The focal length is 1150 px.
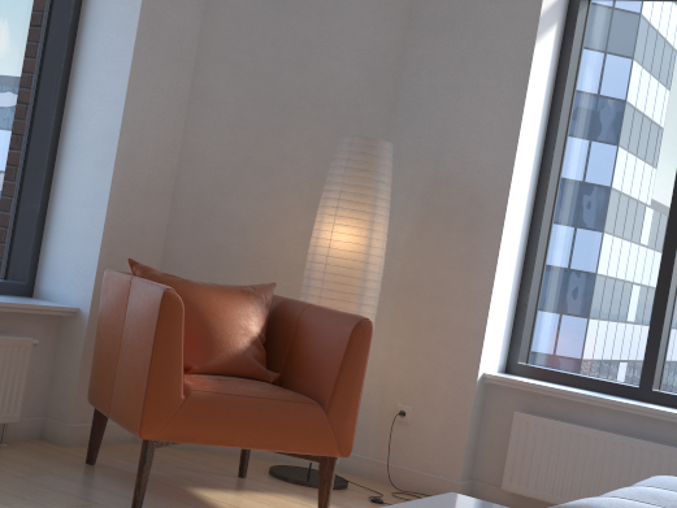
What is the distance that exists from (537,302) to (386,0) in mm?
1625

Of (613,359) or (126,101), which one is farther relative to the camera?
(613,359)

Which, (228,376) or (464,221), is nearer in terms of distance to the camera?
(228,376)

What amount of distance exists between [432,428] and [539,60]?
176 centimetres

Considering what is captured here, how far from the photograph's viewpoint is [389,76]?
18.4 feet

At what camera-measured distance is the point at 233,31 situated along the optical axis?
538cm

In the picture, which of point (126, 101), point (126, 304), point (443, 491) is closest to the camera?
point (126, 304)

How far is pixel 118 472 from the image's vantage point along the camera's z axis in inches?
180

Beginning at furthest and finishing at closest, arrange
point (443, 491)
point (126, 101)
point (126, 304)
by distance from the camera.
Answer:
point (443, 491), point (126, 101), point (126, 304)

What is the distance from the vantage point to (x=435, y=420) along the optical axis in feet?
17.6

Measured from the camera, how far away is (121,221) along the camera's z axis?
16.5 ft

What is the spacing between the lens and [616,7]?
564cm

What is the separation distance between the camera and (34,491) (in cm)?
398

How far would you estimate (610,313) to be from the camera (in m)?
5.52

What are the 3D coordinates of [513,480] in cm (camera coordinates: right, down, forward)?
(78, 101, 522)

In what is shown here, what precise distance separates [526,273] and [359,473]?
4.08 ft

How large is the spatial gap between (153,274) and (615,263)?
2.27 metres

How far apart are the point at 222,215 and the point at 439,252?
1029 mm

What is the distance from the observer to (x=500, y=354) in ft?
18.1

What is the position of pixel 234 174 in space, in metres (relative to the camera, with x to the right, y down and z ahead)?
(-0.49, -0.37, 5.41)

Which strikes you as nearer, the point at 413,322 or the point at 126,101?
the point at 126,101

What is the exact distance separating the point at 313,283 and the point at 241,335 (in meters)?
0.71

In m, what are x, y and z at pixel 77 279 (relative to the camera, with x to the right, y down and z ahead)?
(-1.14, 0.11, 4.97)
